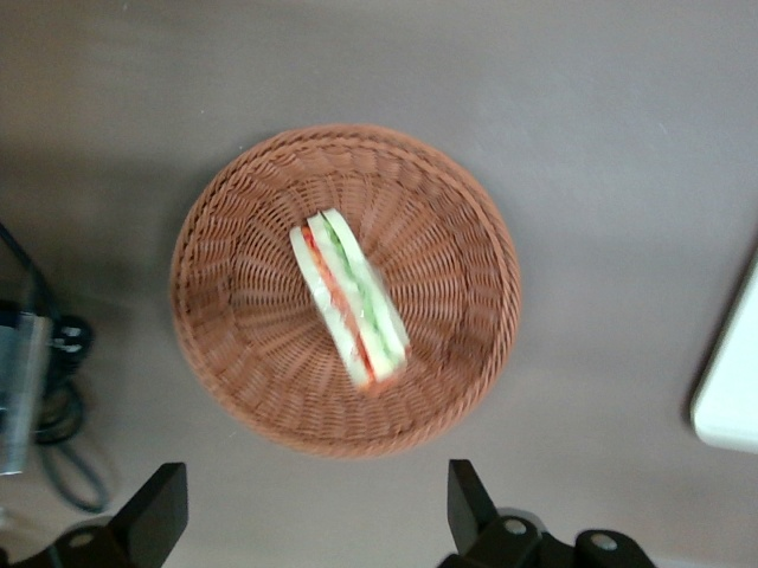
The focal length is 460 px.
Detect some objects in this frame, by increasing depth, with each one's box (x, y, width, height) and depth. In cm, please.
wrapped sandwich: [290, 209, 120, 185]; 33.9 cm
brown wicker basket: [171, 124, 349, 333]; 42.5 cm

